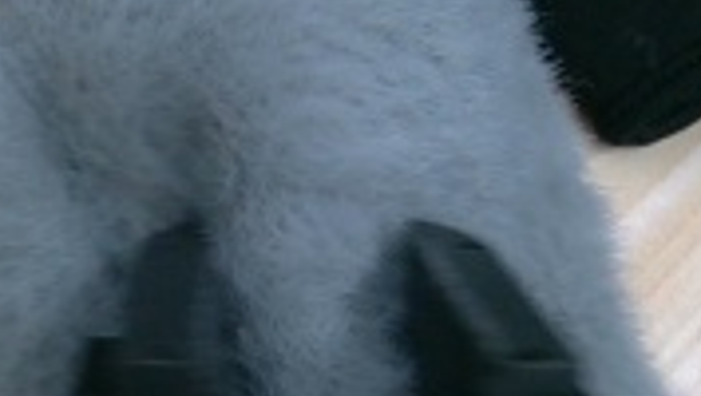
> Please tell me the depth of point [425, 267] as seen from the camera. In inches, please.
Roughly 3.7 inches.
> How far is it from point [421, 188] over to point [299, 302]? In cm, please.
Straight line: 2.1 centimeters.
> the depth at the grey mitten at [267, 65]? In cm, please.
That's 10.8 centimeters.
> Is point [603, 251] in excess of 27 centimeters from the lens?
No
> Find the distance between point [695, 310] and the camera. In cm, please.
That's 13.9 centimeters.
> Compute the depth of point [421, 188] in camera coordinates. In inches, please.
The camera is 4.2 inches from point [421, 188].
